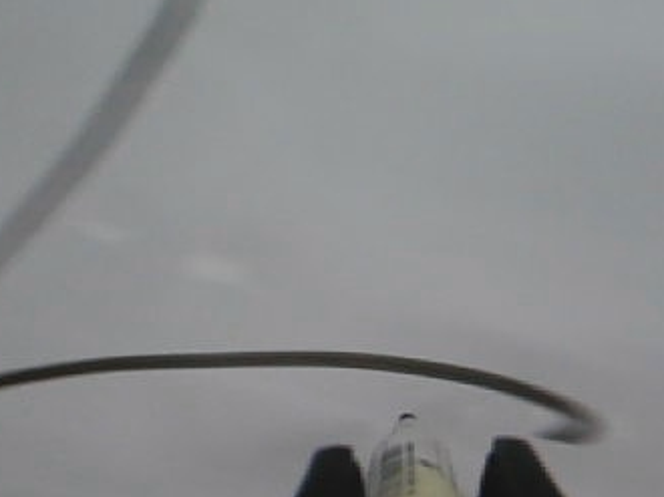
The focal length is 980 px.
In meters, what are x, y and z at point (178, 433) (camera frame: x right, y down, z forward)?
(-0.034, 0.041, 0.224)

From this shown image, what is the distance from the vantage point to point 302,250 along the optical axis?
0.220 metres

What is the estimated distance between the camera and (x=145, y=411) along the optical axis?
0.746 ft

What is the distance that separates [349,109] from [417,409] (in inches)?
2.68

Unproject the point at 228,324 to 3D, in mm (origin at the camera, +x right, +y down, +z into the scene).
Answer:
(-23, 17, 222)

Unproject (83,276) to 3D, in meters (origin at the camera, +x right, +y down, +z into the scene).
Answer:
(-0.057, 0.007, 0.236)

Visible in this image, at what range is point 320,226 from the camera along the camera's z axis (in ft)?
0.719

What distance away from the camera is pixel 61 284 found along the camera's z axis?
9.36 inches

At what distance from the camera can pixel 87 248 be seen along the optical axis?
0.773 ft

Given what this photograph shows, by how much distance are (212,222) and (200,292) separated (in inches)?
0.64

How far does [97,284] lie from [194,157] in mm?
37

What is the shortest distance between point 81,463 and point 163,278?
4.7cm

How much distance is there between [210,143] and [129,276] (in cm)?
3.6

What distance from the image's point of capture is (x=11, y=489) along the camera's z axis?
0.241m

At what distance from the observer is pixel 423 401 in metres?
0.206

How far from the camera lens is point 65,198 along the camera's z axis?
24.1 cm

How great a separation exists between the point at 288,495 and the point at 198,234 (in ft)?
0.204

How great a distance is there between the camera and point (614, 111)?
19.9 centimetres
